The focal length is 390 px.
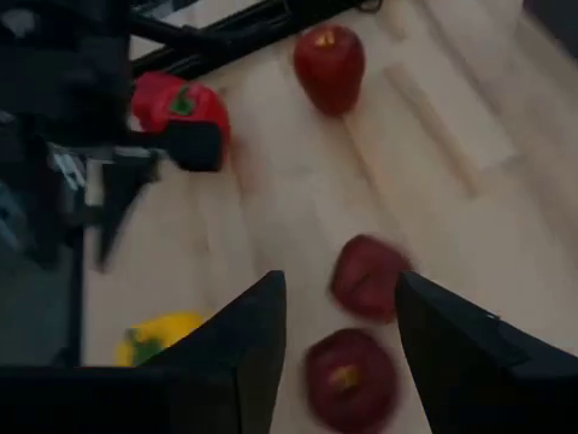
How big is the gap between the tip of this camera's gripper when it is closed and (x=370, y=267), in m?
0.173

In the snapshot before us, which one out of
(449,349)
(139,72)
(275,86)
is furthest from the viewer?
(139,72)

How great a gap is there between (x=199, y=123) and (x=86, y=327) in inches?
10.98

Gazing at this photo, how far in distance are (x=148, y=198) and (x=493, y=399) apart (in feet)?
1.518

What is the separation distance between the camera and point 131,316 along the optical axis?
1.323 feet

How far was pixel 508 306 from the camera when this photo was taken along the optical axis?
0.980ft

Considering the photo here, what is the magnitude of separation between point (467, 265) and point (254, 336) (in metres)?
0.300

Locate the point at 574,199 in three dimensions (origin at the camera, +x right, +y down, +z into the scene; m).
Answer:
(0.244, -0.015, 0.320)

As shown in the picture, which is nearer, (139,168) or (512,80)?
(139,168)

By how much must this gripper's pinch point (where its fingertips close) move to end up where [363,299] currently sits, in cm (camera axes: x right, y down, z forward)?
(3.6, 3.8, 16.3)

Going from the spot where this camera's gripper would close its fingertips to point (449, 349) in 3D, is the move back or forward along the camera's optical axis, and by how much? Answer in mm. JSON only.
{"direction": "back", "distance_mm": 34}

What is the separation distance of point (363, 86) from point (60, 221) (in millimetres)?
340

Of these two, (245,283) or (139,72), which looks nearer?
(245,283)

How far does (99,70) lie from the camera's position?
0.768ft

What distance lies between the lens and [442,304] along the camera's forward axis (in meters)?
0.082

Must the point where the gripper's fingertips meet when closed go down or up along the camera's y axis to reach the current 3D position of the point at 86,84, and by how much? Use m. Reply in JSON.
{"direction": "up", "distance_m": 0.093}

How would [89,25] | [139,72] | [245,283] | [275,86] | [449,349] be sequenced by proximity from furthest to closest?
[139,72] → [275,86] → [245,283] → [89,25] → [449,349]

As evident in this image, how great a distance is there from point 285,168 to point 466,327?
1.215 ft

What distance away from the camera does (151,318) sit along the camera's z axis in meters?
0.394

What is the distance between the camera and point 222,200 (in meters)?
0.438

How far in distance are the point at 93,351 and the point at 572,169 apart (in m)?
0.484

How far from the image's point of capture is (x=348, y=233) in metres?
0.372

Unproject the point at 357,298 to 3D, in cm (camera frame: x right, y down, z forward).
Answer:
(4.8, 5.7, 27.3)

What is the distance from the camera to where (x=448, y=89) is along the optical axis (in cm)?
41.4

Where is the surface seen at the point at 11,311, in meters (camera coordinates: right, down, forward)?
(-1.091, 0.372, 1.579)

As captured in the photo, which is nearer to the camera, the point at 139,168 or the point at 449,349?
the point at 449,349

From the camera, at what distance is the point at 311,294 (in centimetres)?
35.5
